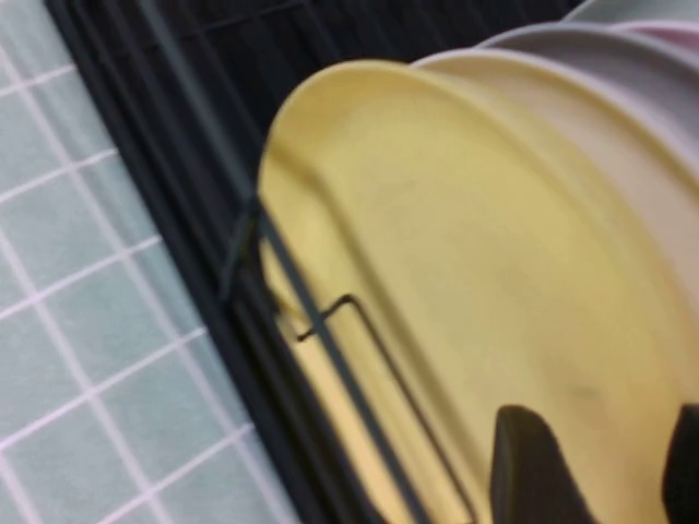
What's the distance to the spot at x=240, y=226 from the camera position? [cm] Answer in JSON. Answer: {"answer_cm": 20}
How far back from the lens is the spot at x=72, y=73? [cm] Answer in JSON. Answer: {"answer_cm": 34}
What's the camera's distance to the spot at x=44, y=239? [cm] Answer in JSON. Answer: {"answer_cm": 31}
